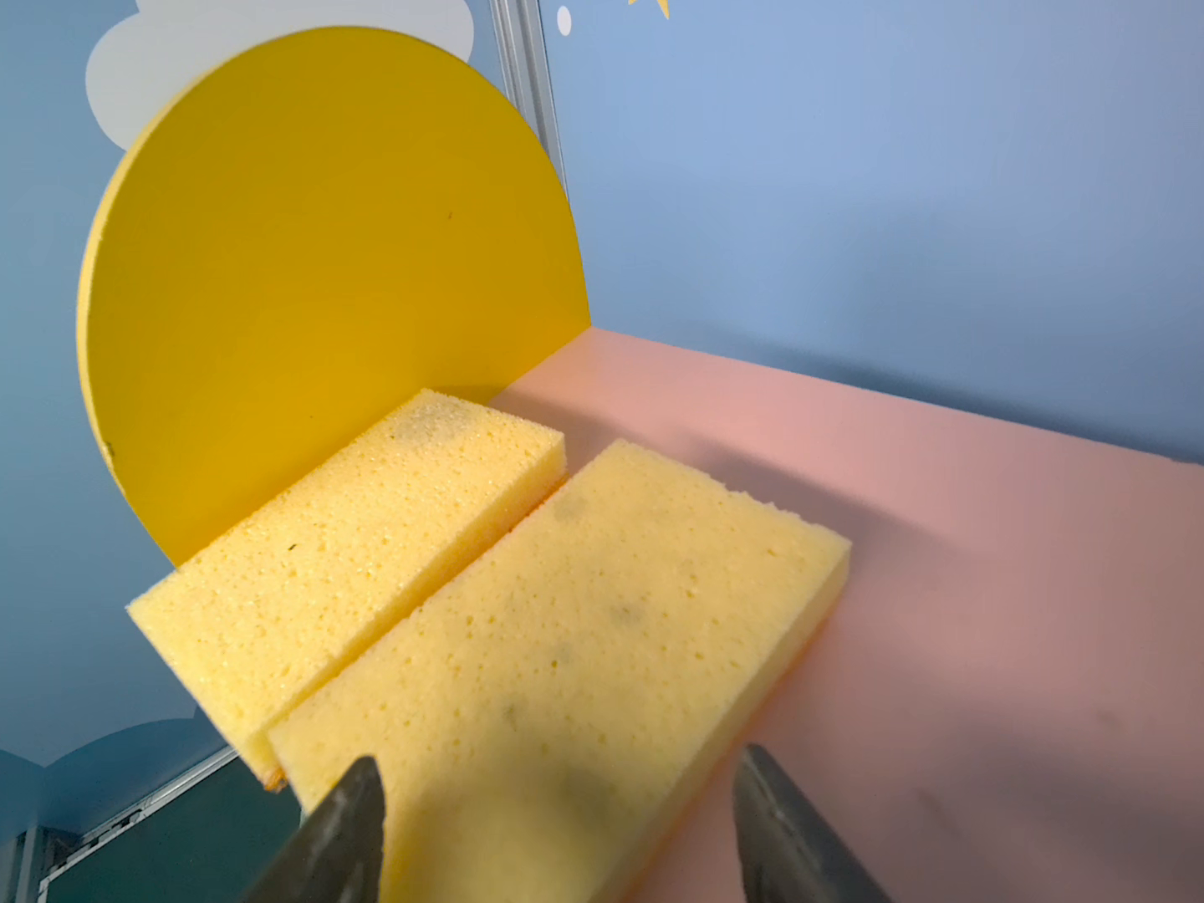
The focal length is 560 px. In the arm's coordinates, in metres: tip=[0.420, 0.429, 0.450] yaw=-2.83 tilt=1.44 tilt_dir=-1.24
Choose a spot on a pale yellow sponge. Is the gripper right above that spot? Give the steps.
Pale yellow sponge: at (551, 703)
Spot straight below the gripper: (550, 810)
Offset right in the picture: about 0.002 m
Offset up in the picture: about 0.018 m
Picture right, in the arm's axes = (cos(yaw), sin(yaw)) = (cos(-2.83), sin(-2.83)) = (-0.952, -0.307)
Picture up, in the arm's axes = (-sin(yaw), cos(yaw)) = (0.307, -0.952)
Move = offset right * picture right + offset up * picture up = 0.002 * (-0.952, -0.307) + 0.018 * (0.307, -0.952) = (0.004, -0.018) m
New position = tip + move = (0.420, 0.429) + (0.004, -0.018) = (0.424, 0.411) m
Length of the move = sqrt(0.004^2 + (-0.018)^2) = 0.018 m
Lined up (within 0.02 m)? 0.018 < 0.02, so yes
